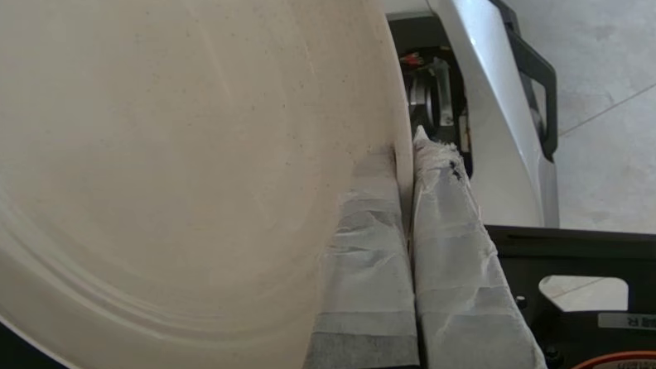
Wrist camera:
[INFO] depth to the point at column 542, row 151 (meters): 0.869
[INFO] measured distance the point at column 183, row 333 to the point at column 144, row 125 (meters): 0.079
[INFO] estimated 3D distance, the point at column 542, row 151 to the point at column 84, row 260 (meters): 0.803
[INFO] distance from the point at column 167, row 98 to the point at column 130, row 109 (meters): 0.018
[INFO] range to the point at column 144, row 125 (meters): 0.196
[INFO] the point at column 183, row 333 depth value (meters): 0.205
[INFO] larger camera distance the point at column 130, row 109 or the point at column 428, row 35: point at column 428, row 35
